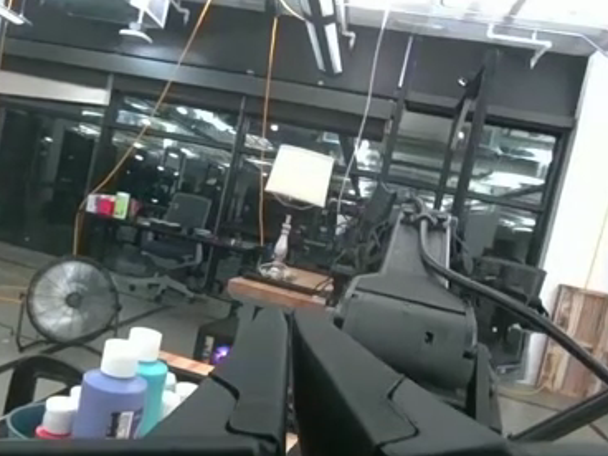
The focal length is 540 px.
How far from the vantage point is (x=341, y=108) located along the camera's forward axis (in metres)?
4.340

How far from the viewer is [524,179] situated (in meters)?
4.126

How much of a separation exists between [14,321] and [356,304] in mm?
3782

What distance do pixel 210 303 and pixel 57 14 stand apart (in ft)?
9.271

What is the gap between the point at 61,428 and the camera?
401 mm

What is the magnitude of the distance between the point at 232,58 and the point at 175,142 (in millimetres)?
832

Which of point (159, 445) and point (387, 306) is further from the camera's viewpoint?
point (387, 306)

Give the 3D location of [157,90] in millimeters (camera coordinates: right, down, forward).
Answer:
(-1236, -1159, 4422)

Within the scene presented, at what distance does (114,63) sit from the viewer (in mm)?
4431

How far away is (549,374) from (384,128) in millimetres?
2135

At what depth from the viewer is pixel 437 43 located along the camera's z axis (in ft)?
13.798

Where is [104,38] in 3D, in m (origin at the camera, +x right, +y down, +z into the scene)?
(-1.698, -1.611, 4.427)

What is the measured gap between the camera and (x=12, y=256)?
4532mm

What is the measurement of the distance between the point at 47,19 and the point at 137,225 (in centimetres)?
196.3

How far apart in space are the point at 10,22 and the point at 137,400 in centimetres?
511.9

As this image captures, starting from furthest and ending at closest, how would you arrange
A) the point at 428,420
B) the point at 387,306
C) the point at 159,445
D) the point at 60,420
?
the point at 60,420 > the point at 387,306 > the point at 428,420 > the point at 159,445

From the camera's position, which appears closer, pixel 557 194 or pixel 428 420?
pixel 428 420

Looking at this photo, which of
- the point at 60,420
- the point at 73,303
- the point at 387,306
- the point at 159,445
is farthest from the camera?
the point at 73,303

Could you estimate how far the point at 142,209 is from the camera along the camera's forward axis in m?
4.460

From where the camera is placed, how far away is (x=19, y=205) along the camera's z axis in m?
4.523

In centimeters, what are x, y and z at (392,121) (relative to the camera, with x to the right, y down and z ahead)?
(67.3, -82.7, 427.3)

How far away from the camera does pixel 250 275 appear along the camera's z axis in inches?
88.83

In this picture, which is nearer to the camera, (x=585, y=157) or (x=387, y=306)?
(x=387, y=306)
